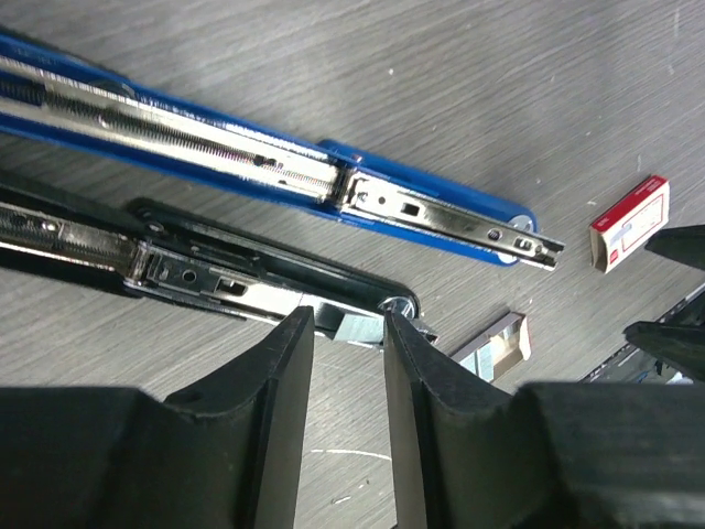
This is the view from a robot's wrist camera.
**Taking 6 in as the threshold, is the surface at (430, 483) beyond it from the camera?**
nope

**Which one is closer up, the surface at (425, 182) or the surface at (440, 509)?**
the surface at (440, 509)

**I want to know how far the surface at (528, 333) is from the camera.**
12.2 in

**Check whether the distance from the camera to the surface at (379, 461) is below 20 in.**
yep

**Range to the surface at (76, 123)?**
4.6 in

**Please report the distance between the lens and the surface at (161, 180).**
6.1 in

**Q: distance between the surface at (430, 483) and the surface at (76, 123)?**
5.0 in

